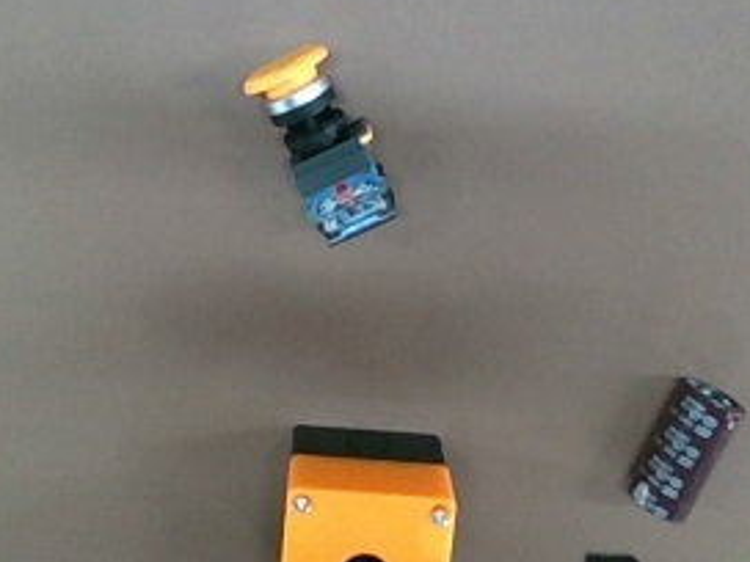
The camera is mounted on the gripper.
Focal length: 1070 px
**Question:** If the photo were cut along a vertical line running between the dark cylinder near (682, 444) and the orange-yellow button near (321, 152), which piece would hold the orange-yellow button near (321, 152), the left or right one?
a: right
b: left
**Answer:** b: left

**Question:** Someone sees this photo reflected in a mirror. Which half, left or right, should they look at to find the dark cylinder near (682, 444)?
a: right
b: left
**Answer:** b: left

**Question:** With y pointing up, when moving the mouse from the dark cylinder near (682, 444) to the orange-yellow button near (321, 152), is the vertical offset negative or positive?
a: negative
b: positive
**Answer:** b: positive

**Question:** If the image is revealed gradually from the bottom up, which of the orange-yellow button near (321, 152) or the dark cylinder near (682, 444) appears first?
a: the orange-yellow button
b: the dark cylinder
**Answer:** b: the dark cylinder

